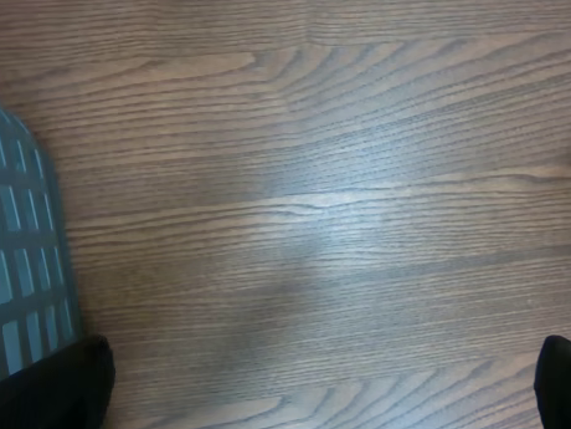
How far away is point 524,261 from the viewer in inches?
13.42

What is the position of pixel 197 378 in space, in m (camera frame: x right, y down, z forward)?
(-0.070, 0.132, 0.330)

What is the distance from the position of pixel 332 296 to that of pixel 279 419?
0.109m

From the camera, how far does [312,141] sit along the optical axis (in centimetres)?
33.7

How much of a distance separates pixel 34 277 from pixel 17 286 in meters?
0.021

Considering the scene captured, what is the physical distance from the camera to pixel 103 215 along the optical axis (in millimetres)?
331

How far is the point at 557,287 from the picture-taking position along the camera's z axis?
1.120 ft

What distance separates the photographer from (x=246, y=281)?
33.3cm

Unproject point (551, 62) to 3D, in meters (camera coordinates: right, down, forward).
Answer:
(0.243, -0.139, 0.347)

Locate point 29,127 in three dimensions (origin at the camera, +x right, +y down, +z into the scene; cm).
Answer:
(-20.0, -6.8, 33.0)

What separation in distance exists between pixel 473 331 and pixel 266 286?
184 mm

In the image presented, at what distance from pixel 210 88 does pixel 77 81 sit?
0.104 metres

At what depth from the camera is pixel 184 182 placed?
0.333 m

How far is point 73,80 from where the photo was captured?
0.333m

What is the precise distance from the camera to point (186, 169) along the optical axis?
0.334 m

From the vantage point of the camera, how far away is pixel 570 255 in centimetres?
34.2

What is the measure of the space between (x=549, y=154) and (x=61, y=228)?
1.358 ft

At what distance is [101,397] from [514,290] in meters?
0.347
